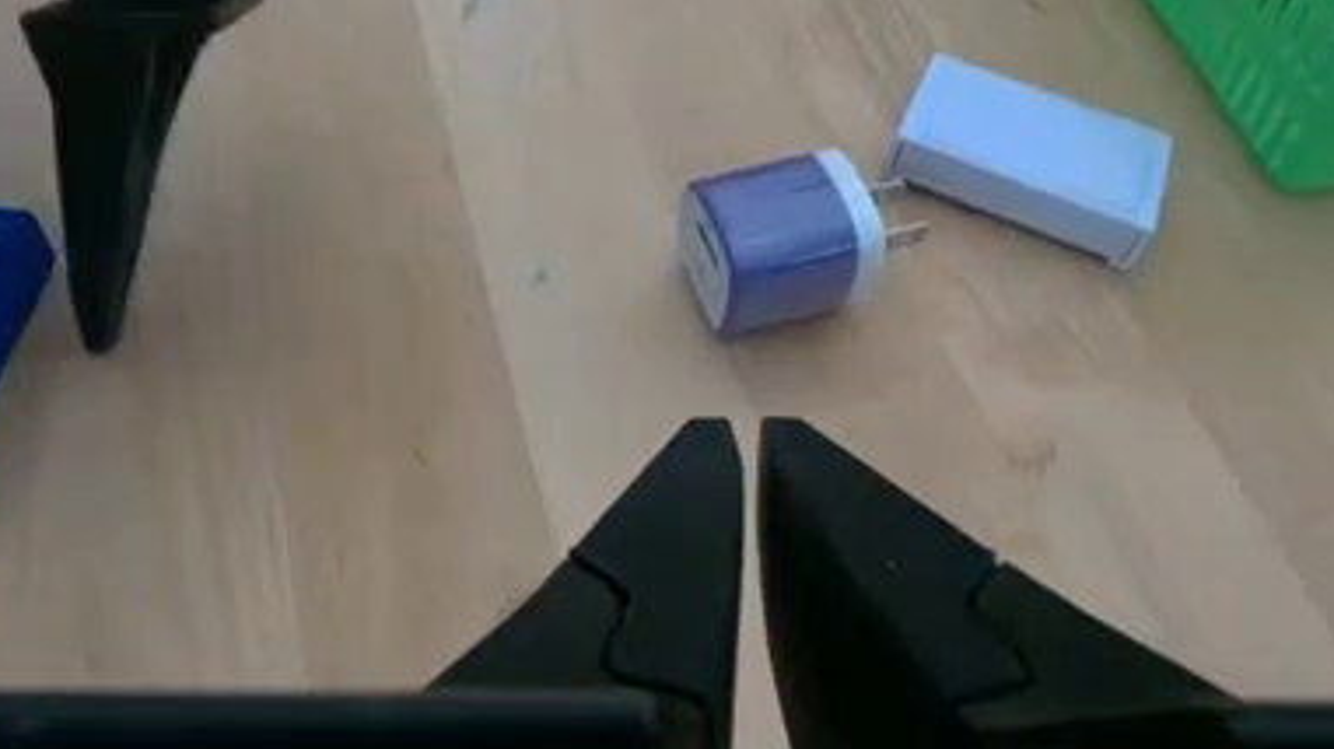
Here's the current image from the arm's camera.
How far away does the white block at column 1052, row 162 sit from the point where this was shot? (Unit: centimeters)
It's 26.5 cm away.
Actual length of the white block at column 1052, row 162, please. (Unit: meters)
It's about 0.062 m long.
